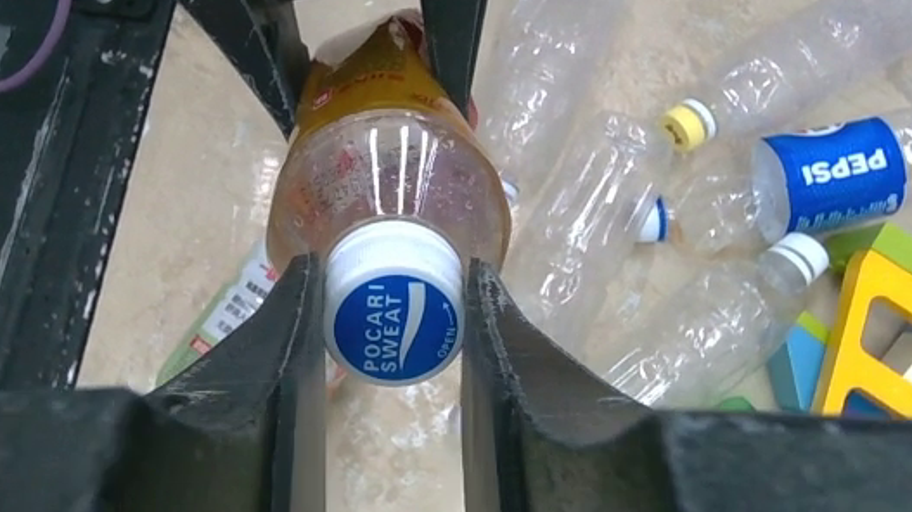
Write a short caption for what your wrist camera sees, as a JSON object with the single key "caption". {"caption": "A gripper around a capped plastic bottle, with more empty bottles and some toy-like blocks lying on the surface below"}
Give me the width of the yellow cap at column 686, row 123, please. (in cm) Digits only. 2.7
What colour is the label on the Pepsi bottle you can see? The Pepsi bottle's label is blue with white lettering.
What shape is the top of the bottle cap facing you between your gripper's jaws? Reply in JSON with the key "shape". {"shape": "round"}
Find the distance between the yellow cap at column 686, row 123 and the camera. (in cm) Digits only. 43.2
